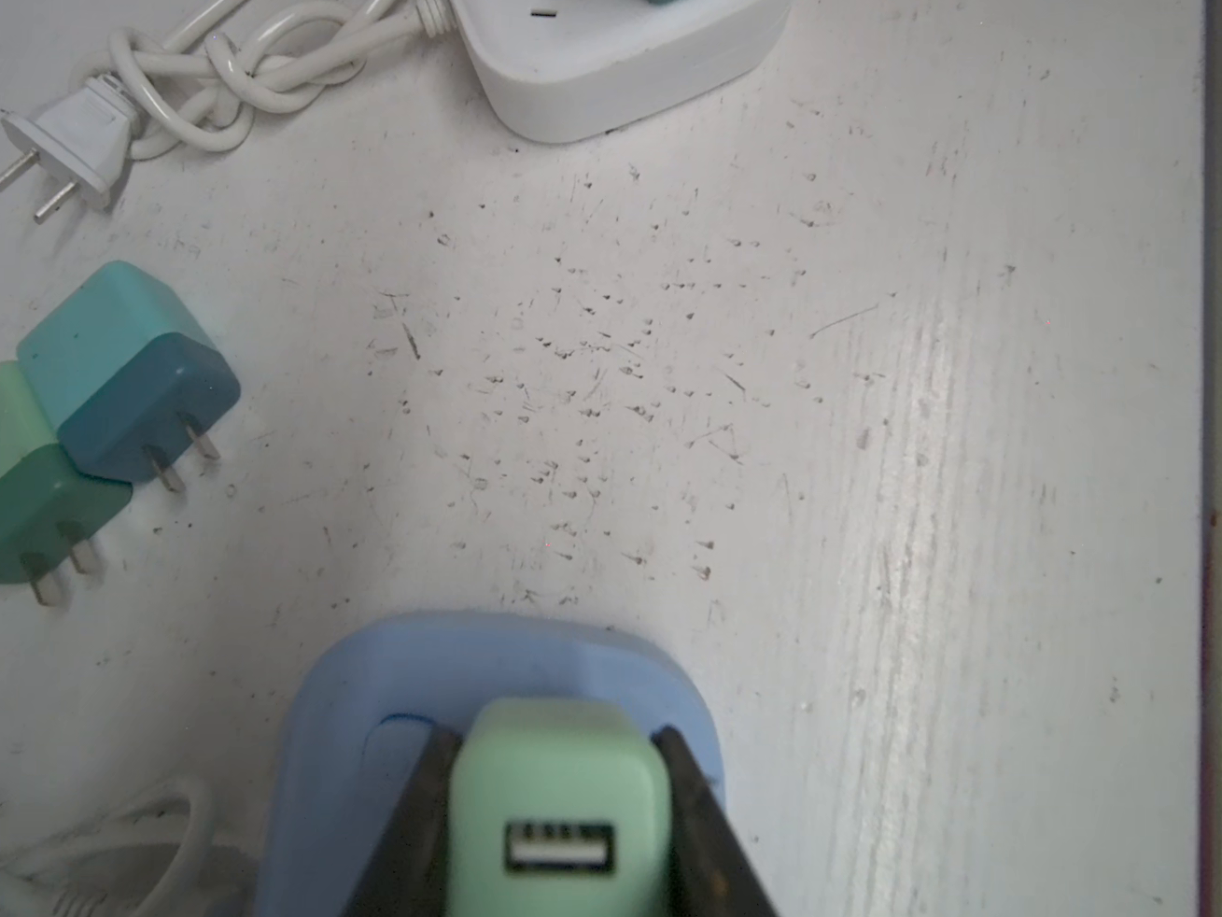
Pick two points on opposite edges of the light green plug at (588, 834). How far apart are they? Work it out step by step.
Real span ≈ 2.5 cm
Edge pixels: (449, 834), (669, 834)
Span in pixels = 669 − 449 = 220 px
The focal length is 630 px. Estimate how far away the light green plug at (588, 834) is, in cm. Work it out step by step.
Depth = focal length × real span ÷ span in pixels = 630 × 2.5 ÷ 220 = 7.2 cm
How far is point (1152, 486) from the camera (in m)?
0.154
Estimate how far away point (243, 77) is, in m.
0.193
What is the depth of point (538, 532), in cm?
17.2
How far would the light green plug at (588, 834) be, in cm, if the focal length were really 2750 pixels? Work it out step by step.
Depth = focal length × real span ÷ span in pixels = 2750 × 2.5 ÷ 220 = 31.2 cm
